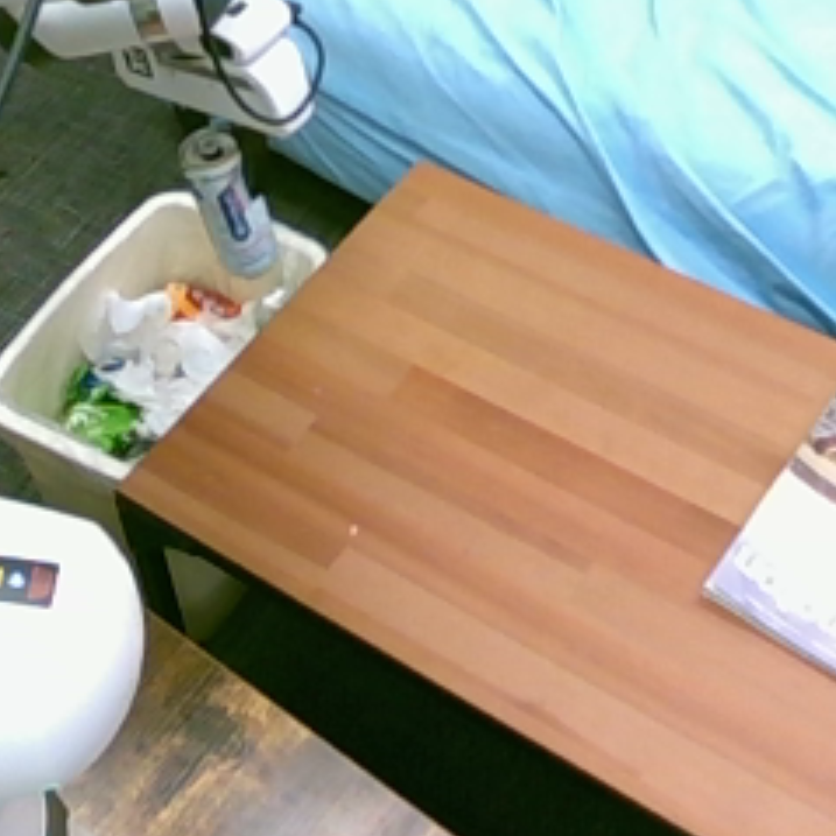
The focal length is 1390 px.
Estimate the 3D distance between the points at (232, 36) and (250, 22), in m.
0.020
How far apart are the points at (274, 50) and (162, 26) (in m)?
0.132
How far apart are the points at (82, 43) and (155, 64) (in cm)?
19.4
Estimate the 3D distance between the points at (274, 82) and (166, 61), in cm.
12.6
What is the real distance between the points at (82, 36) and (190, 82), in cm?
19.0
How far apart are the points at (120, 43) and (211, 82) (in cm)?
15.6
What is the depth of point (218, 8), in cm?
99.8
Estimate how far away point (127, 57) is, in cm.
121.0
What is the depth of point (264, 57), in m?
1.101
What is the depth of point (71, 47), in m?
0.999
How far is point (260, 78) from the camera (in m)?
1.098
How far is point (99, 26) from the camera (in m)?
0.987
